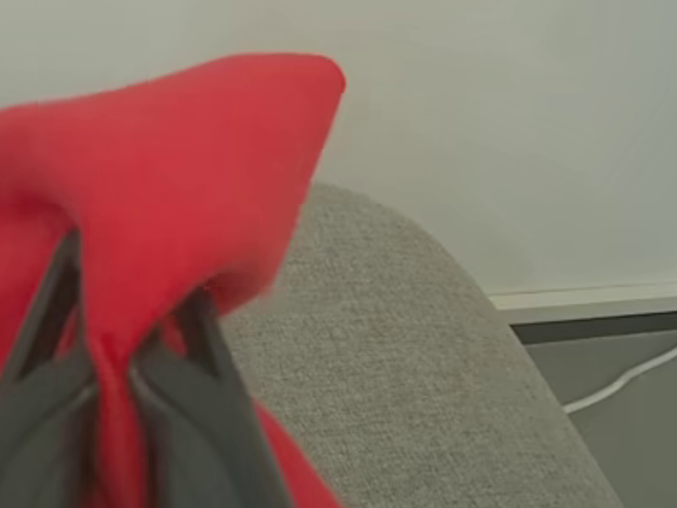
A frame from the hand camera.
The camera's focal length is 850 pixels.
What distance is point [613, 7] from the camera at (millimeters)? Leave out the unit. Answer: 537
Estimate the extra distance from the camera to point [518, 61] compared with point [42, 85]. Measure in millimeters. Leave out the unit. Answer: 129
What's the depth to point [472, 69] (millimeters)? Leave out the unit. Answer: 533
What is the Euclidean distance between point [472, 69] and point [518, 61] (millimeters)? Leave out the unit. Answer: 31
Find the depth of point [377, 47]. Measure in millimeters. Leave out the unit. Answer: 485
